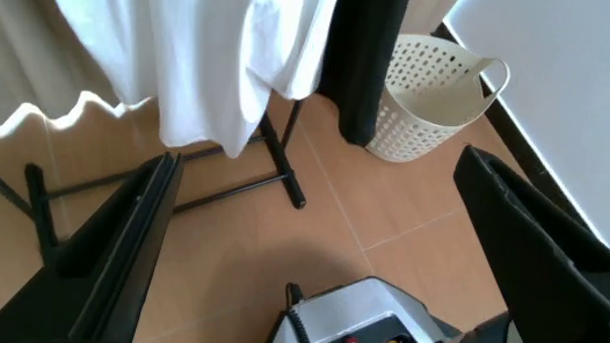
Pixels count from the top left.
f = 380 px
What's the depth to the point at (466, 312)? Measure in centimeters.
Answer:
124cm.
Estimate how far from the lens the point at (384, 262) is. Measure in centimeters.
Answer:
127cm.
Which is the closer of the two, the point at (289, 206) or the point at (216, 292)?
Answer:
The point at (216, 292).
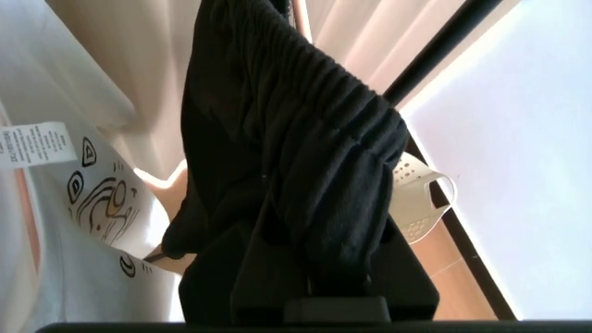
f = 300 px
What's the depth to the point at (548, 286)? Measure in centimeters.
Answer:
110cm.
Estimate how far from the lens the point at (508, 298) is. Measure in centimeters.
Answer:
125cm.
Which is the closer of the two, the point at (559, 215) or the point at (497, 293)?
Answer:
The point at (559, 215).
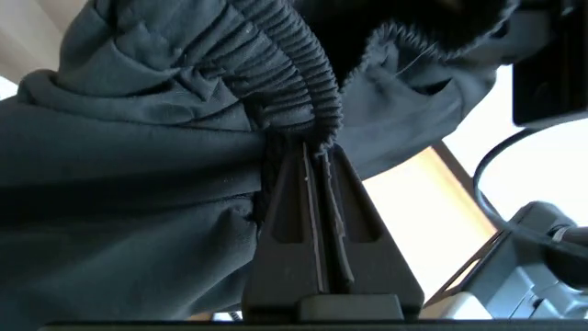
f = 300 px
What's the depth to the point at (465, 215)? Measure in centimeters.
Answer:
144cm.
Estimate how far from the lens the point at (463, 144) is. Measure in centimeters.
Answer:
131cm.
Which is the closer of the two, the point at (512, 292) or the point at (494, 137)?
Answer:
The point at (512, 292).
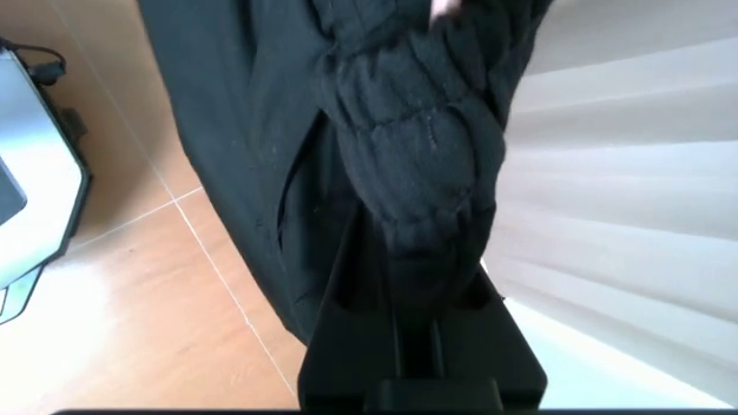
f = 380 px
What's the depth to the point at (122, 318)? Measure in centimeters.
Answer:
97cm.
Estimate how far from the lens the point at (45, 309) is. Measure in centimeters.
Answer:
89cm.
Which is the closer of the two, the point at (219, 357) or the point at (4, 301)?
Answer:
The point at (4, 301).
